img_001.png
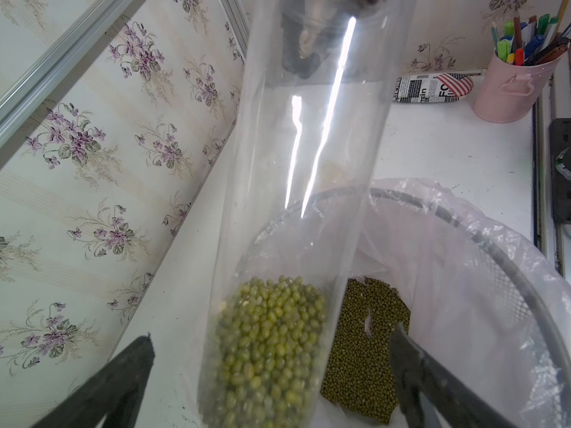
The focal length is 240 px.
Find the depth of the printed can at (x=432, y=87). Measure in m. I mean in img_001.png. 0.555
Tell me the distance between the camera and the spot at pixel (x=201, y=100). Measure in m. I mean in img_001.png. 0.684
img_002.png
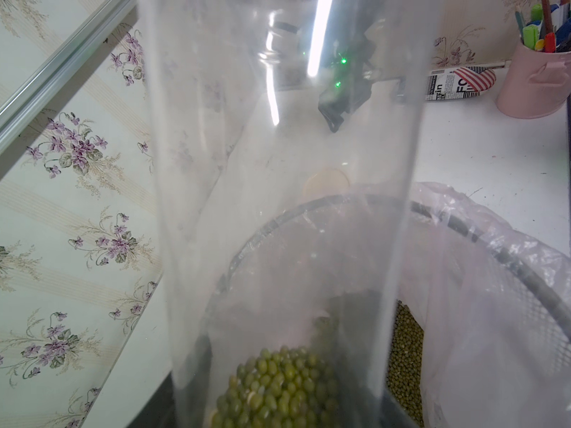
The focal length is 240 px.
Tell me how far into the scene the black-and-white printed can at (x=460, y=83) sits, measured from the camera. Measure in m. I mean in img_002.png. 0.500
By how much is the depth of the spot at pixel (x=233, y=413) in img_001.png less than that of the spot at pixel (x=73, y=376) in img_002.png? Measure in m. 0.382
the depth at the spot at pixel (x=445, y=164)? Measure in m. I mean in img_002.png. 0.465
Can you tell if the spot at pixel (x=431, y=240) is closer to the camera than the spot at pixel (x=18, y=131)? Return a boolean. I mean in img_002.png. true
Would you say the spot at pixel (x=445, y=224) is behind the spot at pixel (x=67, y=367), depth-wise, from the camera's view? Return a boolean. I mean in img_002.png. false
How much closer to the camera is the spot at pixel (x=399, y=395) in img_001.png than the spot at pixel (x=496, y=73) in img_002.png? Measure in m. 0.416
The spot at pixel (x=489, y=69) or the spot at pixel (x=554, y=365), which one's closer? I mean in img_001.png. spot at pixel (x=554, y=365)
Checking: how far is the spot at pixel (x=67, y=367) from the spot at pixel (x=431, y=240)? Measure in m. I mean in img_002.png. 0.674
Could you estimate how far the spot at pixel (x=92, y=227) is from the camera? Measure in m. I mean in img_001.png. 0.485
